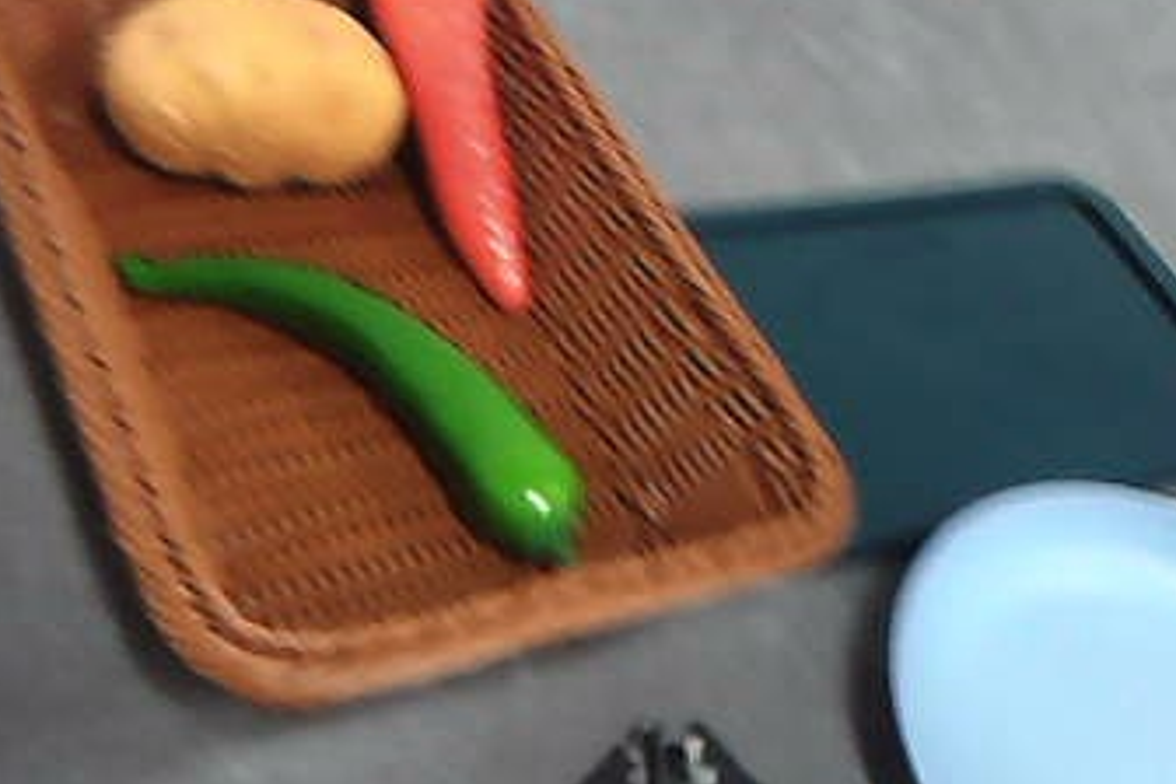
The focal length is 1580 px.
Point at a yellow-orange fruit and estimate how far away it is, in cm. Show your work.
Location: (250, 89)
Opposite edges: (97, 69), (404, 100)
Apparent size = sqrt((404 - 97)^2 + (100 - 69)^2) = 309 px
Actual size ≈ 9.2 cm
Depth = focal length * actual size / apparent size = 1580 * 9.2 / 309 = 47.0 cm
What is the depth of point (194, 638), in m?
0.35
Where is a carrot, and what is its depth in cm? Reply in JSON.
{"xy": [453, 50], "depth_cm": 51.8}
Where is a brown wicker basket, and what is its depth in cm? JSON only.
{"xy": [680, 334], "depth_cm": 48.1}
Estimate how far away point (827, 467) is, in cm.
44.9
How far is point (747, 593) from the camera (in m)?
0.49
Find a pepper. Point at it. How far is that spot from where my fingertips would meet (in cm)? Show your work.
Where the fingertips would meet: pixel (669, 778), depth ≈ 13.3 cm
Pepper: pixel (383, 358), depth ≈ 46.0 cm
Ahead = object depth - fingertip depth = 46.0 - 13.3 = 32.7 cm
Right of the fingertips ≈ -8.3 cm
Down from the fingertips ≈ -5.5 cm
Straight-line distance = sqrt(ahead^2 + right^2 + down^2) = sqrt(32.7^2 + (-8.3)^2 + (-5.5)^2) = 34.2 cm
